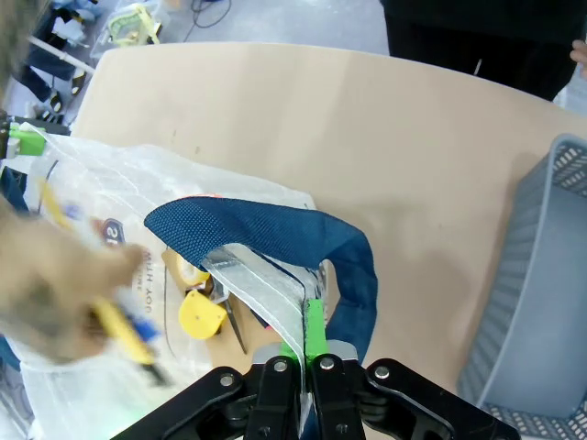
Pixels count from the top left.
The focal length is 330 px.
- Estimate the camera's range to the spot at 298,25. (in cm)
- 141.0 cm
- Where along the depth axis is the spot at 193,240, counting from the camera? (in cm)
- 12.4 cm
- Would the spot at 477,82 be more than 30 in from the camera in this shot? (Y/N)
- N
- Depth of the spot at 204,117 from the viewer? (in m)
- 0.442 m
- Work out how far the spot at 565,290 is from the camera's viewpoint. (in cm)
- 25.2 cm
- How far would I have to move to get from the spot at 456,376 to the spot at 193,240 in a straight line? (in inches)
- 12.2 in
